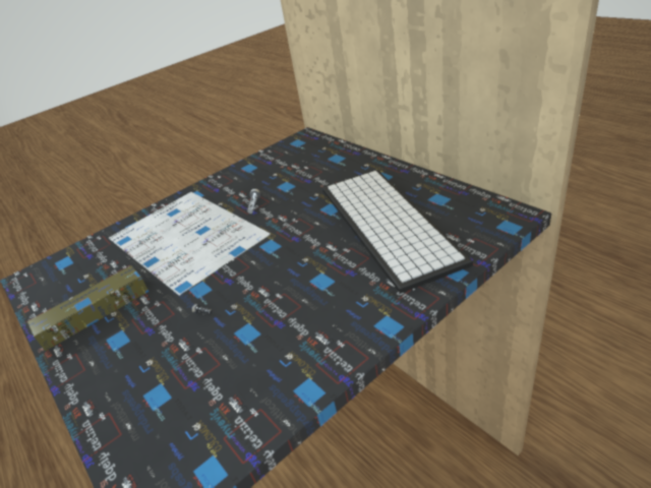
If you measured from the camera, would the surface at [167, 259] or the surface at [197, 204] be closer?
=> surface at [167, 259]
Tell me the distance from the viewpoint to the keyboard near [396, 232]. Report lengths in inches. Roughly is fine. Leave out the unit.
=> 33
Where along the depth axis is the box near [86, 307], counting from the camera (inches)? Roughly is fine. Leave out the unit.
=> 31
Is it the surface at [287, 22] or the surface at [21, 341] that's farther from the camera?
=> surface at [21, 341]
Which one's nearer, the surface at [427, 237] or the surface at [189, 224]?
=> surface at [427, 237]
